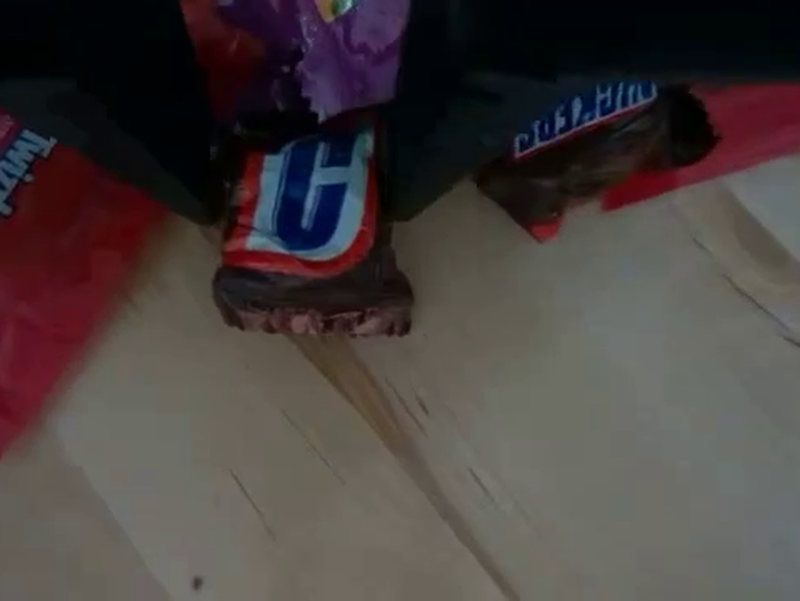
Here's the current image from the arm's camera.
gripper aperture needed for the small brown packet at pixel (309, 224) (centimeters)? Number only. 2.9
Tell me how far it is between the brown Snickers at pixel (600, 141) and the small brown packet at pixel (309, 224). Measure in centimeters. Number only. 6.0
